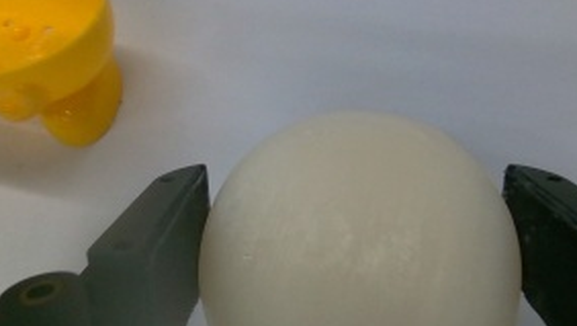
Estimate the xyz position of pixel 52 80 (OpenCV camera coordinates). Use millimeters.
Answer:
(-80, -28, 156)

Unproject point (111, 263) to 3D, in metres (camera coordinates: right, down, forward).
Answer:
(-0.025, 0.014, 0.065)

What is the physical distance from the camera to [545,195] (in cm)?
7.9

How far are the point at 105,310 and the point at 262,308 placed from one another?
0.023 metres

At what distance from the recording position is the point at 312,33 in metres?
0.203

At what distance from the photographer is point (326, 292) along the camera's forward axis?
0.070 metres

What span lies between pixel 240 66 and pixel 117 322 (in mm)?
150

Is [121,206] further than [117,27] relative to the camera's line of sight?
No

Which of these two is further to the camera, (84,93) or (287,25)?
(287,25)

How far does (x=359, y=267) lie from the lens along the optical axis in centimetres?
7.0

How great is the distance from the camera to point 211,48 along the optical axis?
0.208 metres

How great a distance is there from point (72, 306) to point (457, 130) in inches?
5.91

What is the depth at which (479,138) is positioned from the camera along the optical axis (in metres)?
0.169

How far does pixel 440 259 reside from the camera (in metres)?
0.070

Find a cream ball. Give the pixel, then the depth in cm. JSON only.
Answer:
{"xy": [354, 259], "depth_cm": 7.1}

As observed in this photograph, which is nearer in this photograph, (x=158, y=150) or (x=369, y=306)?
(x=369, y=306)

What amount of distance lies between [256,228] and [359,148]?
23mm

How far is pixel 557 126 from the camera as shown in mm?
166
